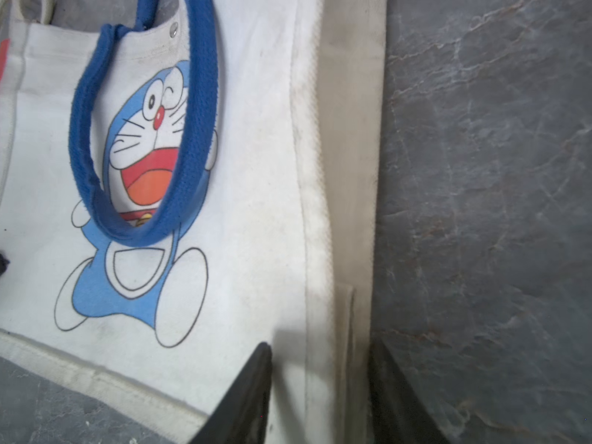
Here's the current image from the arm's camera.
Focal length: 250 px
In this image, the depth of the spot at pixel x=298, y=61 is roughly 90 mm.
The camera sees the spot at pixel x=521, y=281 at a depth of 85 mm.
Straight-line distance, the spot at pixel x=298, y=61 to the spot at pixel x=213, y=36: 66 mm.
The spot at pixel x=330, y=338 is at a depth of 83 mm.
